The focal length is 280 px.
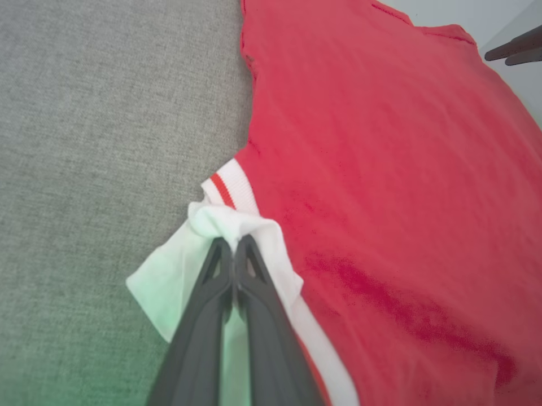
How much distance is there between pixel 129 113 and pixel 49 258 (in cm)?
6.8

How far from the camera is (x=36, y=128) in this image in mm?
99

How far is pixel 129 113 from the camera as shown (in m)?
0.117

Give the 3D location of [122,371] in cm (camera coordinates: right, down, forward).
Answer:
(-5.1, 5.8, 9.0)

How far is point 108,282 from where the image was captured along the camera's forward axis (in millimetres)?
95

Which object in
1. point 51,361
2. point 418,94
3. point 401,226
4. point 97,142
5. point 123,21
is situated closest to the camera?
point 51,361

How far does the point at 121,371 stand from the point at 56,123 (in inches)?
3.95

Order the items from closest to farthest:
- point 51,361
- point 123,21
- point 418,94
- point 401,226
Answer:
point 51,361
point 123,21
point 401,226
point 418,94

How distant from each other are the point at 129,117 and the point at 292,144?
0.080 m

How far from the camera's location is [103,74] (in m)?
0.119

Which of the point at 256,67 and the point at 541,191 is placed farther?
the point at 541,191

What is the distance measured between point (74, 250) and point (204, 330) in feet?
0.215

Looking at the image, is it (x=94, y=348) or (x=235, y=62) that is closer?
(x=94, y=348)

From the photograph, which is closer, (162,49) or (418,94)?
(162,49)

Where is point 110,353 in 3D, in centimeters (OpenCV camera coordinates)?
(-5.5, 5.2, 9.0)

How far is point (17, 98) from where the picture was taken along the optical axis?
0.327ft

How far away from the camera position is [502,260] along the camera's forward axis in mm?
201

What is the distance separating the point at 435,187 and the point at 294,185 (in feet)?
0.397

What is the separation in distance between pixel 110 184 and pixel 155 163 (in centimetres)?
2.0

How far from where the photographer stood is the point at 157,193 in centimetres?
11.1

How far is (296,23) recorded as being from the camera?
197 millimetres

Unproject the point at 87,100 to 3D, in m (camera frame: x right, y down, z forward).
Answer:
(-0.081, -0.046, 0.111)

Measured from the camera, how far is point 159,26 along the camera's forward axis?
0.143 m
